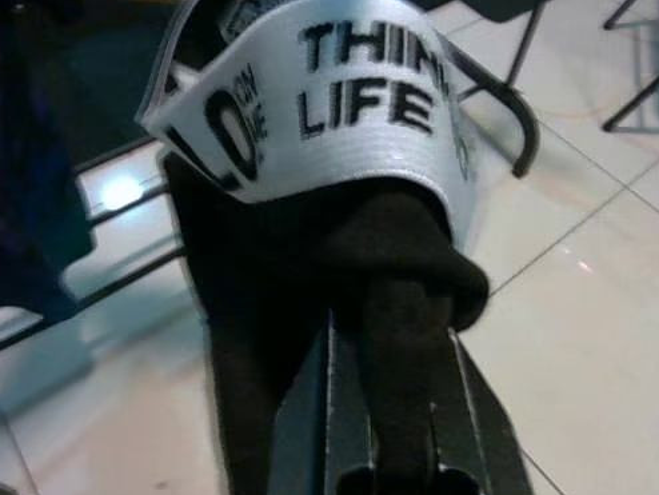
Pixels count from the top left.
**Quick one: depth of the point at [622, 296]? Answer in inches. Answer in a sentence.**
The distance from the camera to the point at [622, 296] is 37.7 inches.

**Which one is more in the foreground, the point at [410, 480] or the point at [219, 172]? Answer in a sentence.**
Out of the point at [410, 480] and the point at [219, 172], closest to the camera is the point at [410, 480].

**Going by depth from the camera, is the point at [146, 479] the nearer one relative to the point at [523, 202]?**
yes

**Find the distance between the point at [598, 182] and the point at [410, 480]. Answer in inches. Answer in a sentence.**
The straight-line distance between the point at [598, 182] and the point at [410, 480] is 46.5 inches.

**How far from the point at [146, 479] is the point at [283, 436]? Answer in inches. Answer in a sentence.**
The distance from the point at [283, 436] to the point at [146, 479] is 31.4 inches.

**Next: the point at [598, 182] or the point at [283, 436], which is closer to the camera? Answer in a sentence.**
Between the point at [598, 182] and the point at [283, 436], the one that comes first in depth is the point at [283, 436].

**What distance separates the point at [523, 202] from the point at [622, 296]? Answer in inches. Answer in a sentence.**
Measured point to point, the point at [523, 202] and the point at [622, 296] are 9.9 inches apart.

